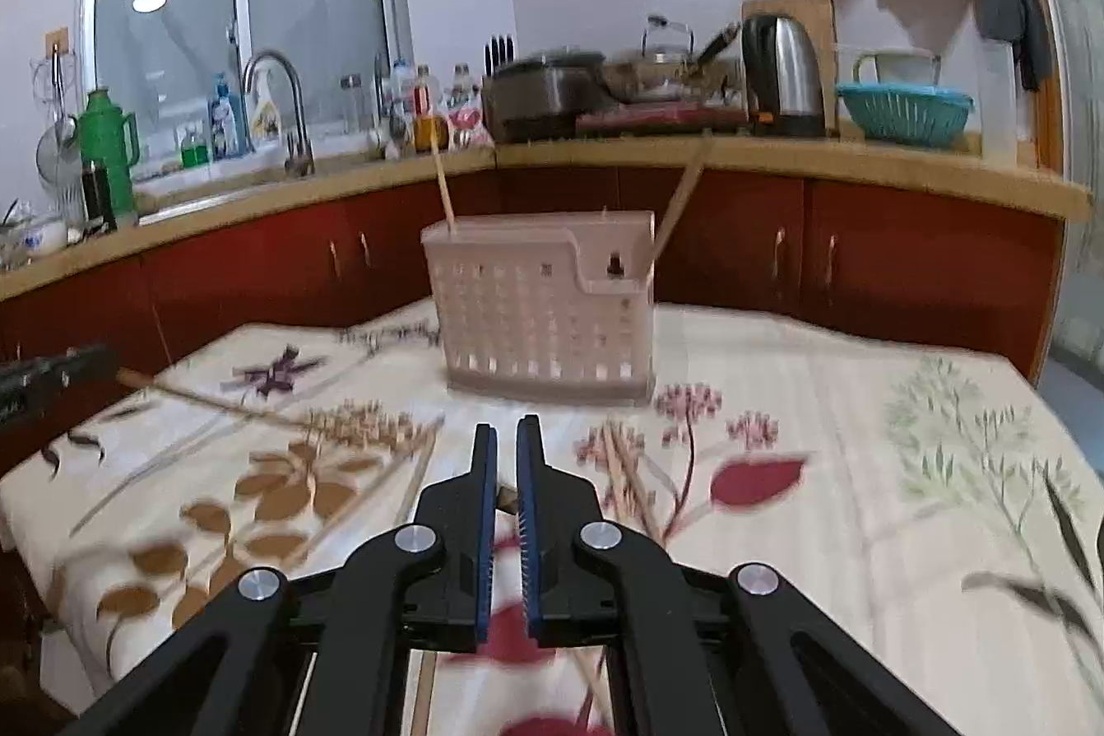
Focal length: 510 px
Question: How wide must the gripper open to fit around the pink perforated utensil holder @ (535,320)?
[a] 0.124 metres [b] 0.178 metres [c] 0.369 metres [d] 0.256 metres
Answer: b

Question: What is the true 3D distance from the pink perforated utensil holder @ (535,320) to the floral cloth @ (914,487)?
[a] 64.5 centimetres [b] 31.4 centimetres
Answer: b

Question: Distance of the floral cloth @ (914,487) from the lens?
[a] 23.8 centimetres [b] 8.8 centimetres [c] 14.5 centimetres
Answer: a

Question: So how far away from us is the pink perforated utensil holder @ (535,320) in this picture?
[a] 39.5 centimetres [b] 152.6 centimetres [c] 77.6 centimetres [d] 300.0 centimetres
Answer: a

